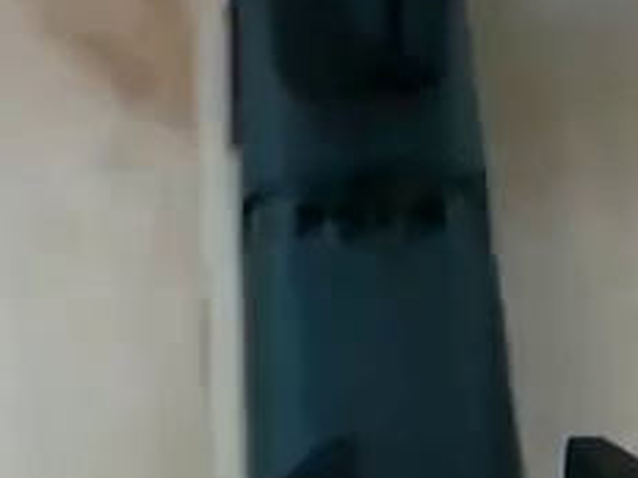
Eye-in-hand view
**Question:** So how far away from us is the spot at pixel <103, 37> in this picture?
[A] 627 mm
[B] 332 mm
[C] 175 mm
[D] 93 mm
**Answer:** C

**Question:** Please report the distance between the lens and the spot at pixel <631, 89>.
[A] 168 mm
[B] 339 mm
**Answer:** A

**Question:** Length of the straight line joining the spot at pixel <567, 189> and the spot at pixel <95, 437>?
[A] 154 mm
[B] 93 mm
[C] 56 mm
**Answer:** B

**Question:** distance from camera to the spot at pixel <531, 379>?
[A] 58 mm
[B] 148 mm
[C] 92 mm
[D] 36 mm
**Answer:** B

